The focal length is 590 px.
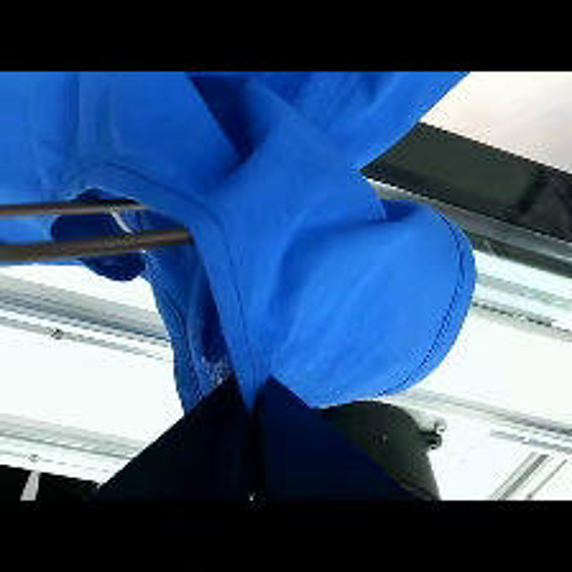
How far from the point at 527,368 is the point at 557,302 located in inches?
2.35

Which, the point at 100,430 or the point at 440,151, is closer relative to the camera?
the point at 440,151

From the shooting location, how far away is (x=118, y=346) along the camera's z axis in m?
0.421

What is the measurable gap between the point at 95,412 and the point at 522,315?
327mm

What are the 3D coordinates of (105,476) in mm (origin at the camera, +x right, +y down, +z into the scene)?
(-124, 139, 511)

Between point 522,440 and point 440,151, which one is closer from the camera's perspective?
point 440,151

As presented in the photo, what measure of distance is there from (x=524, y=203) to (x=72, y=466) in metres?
0.403

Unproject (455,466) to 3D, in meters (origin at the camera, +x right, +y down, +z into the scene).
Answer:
(0.175, 0.126, 0.495)

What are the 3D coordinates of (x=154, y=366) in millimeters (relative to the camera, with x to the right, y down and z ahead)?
(-69, 36, 433)

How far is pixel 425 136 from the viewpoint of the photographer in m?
0.329

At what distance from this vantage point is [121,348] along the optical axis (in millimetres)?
422

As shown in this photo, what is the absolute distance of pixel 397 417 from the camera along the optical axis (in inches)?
17.32

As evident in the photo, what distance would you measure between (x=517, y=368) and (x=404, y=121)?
0.771 feet

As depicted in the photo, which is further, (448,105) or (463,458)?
(463,458)

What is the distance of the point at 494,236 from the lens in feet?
1.216

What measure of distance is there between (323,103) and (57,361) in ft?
0.882

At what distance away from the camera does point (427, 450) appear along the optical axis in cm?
45.0

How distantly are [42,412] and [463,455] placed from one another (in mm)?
345

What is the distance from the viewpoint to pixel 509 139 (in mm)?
330

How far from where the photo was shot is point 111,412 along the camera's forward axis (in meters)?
0.469

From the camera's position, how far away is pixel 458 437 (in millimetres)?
467
